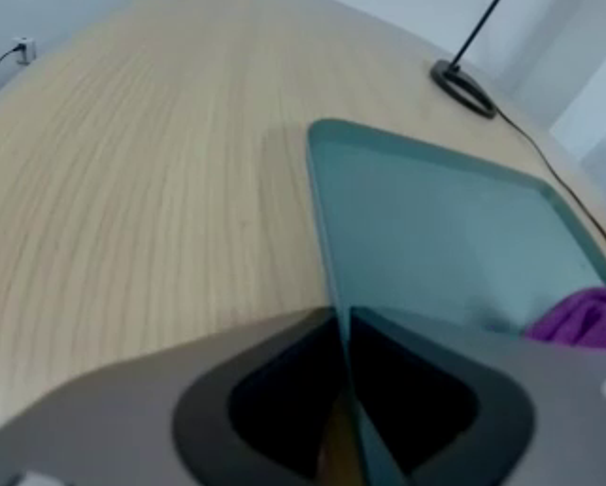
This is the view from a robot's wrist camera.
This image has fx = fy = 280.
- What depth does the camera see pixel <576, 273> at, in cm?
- Approximately 19.2 centimetres.
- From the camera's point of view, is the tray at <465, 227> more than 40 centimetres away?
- no
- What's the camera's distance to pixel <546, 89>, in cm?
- About 72.7 centimetres.
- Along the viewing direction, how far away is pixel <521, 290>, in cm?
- Close to 16.5 centimetres.
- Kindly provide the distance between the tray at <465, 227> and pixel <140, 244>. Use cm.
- They're about 19.1 centimetres apart.
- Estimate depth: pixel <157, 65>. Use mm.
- It's 167 millimetres away.
